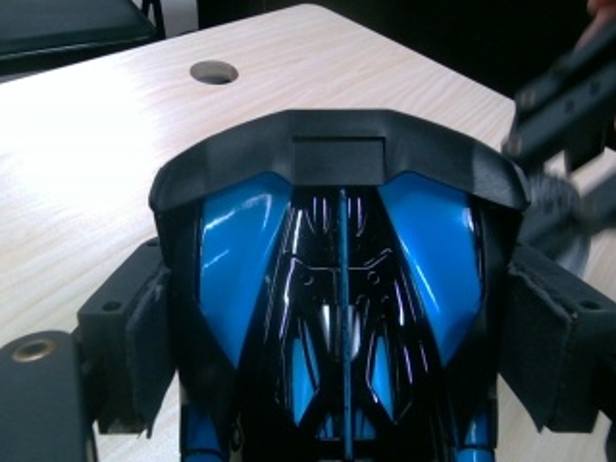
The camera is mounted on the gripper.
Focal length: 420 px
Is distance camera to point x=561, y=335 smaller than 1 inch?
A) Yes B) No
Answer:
B
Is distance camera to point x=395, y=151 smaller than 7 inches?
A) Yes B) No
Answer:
A
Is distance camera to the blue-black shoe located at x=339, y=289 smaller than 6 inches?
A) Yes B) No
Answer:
A
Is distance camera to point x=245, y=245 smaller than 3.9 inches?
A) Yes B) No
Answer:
A
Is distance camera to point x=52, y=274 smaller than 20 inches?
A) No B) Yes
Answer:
B
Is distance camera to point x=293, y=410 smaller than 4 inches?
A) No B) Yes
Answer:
B
